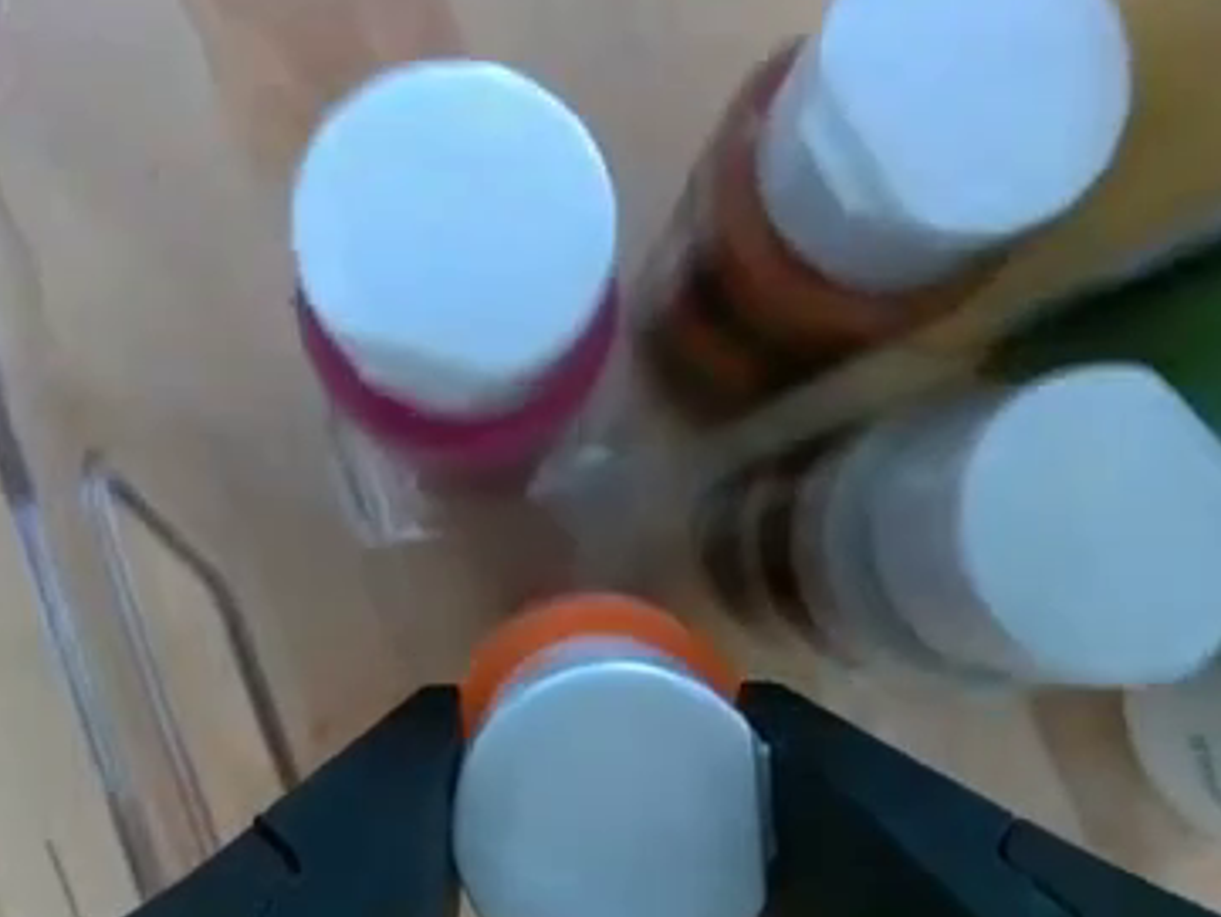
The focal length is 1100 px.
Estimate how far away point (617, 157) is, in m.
0.189
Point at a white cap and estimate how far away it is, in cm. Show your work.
Location: (451, 194)
Edges: (453, 62), (453, 411)
Size in the image = 411 - 62 = 349 px
True size ≈ 2.7 cm
Depth = focal length * true size / size in the image = 1100 * 2.7 / 349 = 8.5 cm
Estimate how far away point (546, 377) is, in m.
0.094
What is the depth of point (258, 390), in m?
0.187
